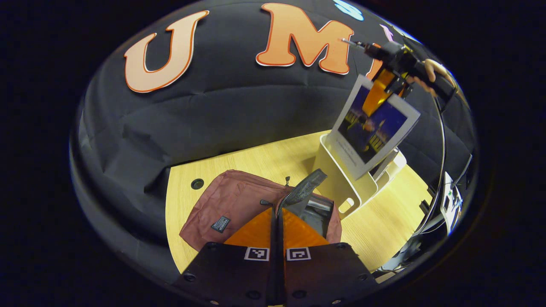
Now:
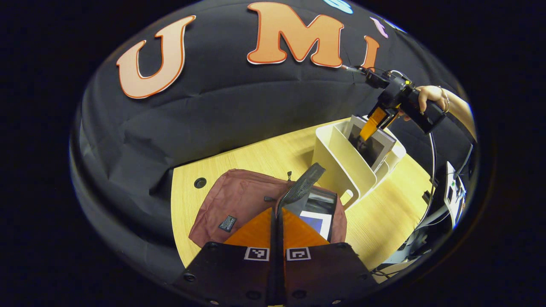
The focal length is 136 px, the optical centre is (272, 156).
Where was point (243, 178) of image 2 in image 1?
[241, 179]
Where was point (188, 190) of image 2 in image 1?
[184, 190]
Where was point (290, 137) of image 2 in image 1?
[291, 143]
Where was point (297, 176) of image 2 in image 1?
[296, 182]
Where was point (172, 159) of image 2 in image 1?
[169, 157]
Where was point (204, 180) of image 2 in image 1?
[201, 181]
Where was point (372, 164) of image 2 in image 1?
[373, 173]
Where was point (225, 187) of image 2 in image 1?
[221, 187]
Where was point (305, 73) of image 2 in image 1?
[312, 78]
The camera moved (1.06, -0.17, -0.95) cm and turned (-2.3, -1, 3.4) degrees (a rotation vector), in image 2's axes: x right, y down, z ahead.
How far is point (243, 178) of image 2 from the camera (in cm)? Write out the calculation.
In image 1: (241, 179)
Lens distortion: small
Corrected for the turn = (241, 179) rotated by (2.3, 1, -3.4) degrees = (245, 175)
Parallax in y = 175 - 178 = -3 px, too small to triangulate
Estimated depth ≈ 37.0 cm
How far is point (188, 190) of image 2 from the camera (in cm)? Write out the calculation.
In image 1: (184, 190)
Lens distortion: too large to triangulate
Estimated depth ≈ 46.8 cm
